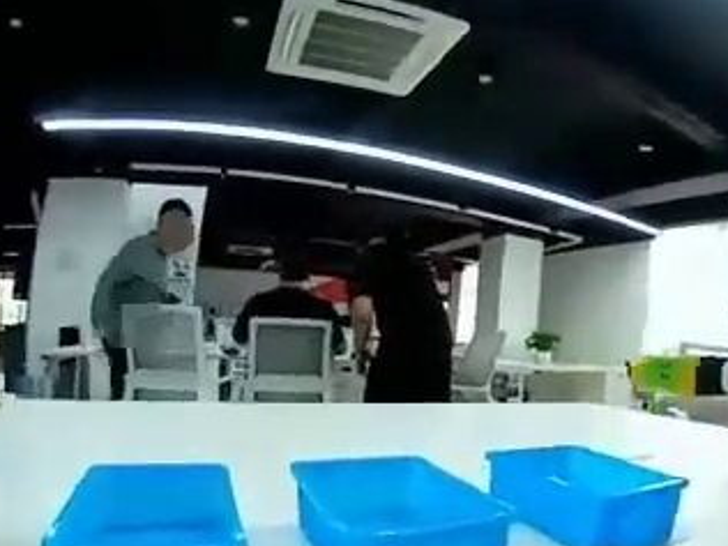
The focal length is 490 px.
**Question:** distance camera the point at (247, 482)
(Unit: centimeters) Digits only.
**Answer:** 48.8

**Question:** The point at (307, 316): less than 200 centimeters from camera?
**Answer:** No.

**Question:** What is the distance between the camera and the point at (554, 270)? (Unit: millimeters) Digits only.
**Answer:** 6058

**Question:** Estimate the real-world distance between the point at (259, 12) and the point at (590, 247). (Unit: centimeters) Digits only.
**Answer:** 484.9

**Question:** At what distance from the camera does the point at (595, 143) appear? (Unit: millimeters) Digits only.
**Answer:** 3558

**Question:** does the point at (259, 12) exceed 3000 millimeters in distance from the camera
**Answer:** No.

